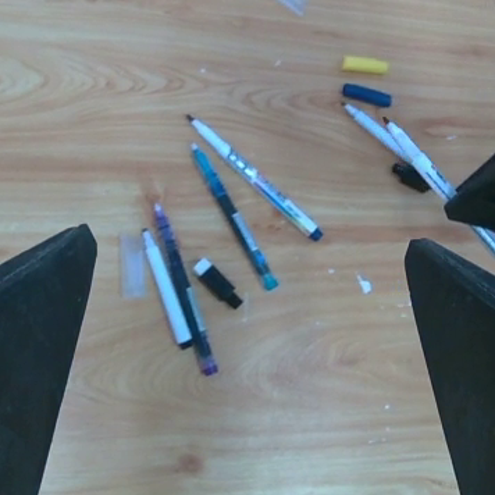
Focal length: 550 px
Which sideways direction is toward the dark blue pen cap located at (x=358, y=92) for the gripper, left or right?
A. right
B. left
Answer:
A
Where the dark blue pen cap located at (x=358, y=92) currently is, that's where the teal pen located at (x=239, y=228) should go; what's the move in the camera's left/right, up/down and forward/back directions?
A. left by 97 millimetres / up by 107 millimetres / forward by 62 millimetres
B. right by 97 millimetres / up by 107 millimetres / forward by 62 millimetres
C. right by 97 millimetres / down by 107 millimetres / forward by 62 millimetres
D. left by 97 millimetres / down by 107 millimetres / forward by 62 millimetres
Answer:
B
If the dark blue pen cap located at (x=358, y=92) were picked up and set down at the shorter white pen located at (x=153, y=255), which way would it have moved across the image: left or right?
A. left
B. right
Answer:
A
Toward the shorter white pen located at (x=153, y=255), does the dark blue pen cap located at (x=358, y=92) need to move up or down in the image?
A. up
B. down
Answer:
B
